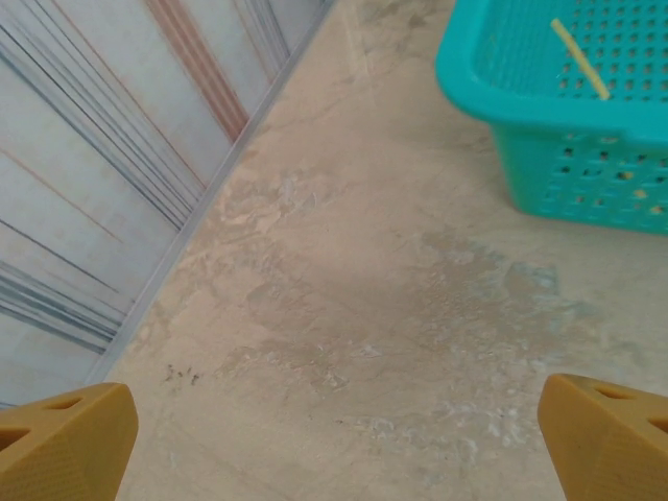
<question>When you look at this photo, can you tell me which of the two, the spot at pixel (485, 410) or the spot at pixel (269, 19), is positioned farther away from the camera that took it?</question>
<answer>the spot at pixel (269, 19)</answer>
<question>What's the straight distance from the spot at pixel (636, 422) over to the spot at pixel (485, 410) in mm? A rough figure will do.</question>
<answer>125 millimeters</answer>
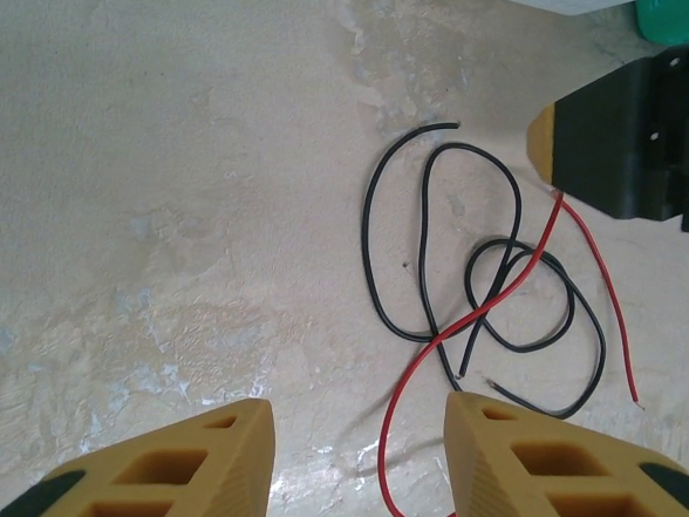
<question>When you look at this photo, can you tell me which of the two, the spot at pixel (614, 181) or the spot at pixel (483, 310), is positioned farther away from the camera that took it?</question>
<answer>the spot at pixel (483, 310)</answer>
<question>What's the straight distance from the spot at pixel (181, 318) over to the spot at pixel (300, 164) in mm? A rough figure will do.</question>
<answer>88 millimeters</answer>
